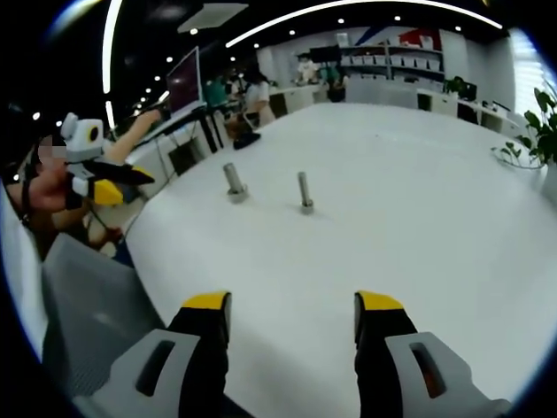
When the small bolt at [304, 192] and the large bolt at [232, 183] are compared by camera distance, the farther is the large bolt.
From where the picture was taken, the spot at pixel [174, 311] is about 0.179 m away.
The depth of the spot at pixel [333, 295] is 0.161 m.
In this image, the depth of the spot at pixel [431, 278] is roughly 0.135 m.
